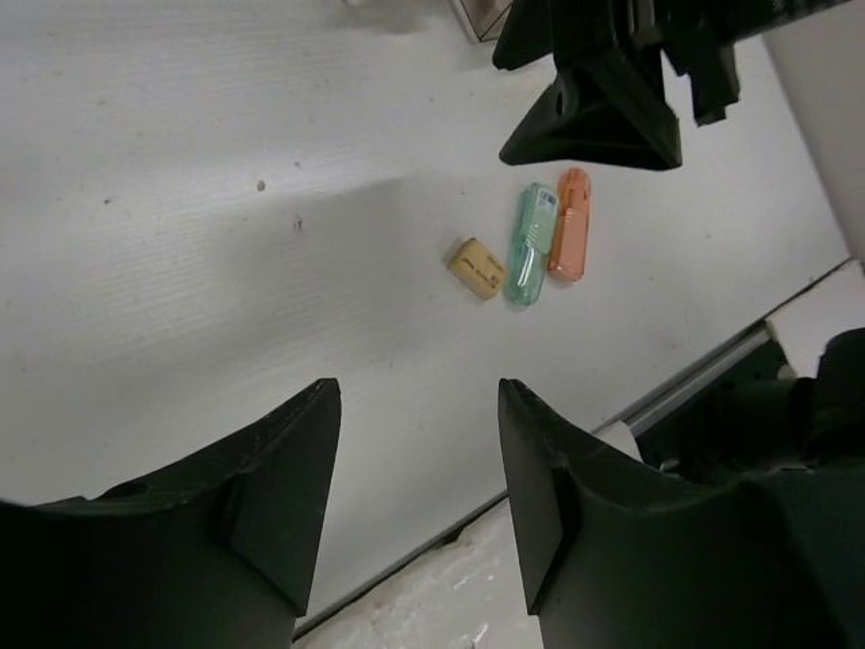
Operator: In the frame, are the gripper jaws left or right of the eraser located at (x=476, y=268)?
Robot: left
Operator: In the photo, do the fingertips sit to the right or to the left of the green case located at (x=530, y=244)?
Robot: left
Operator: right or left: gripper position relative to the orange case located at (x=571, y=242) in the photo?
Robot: left
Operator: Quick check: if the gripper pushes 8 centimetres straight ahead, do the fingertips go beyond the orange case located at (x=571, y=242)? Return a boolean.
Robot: false
